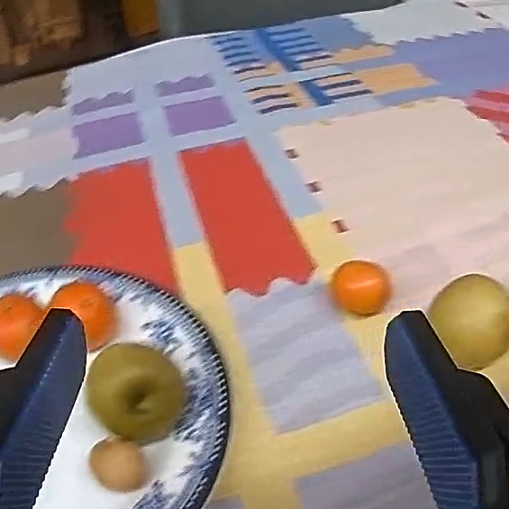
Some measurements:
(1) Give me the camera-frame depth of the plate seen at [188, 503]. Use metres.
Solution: 0.211 m.
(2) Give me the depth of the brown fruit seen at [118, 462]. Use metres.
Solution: 0.222 m.
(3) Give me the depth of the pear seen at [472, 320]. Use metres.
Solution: 0.248 m.
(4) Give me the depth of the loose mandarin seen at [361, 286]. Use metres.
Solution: 0.301 m.
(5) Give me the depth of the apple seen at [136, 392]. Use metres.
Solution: 0.235 m.
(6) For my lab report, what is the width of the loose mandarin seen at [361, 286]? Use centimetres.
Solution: 3.7 cm.
